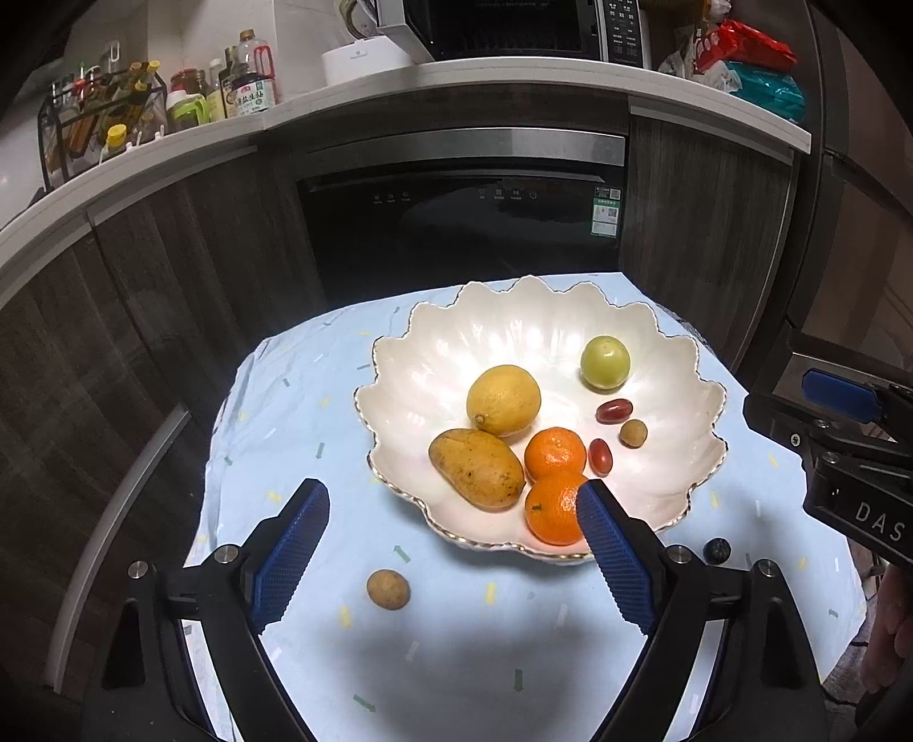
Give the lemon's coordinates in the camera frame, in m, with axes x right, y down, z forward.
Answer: (0.037, 0.008, 0.248)
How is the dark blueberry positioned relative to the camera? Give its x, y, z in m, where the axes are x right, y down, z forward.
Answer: (0.189, 0.116, 0.176)
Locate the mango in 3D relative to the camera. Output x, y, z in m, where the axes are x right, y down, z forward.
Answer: (0.017, 0.052, 0.221)
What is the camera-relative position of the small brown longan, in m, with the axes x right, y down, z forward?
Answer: (-0.038, 0.121, 0.186)
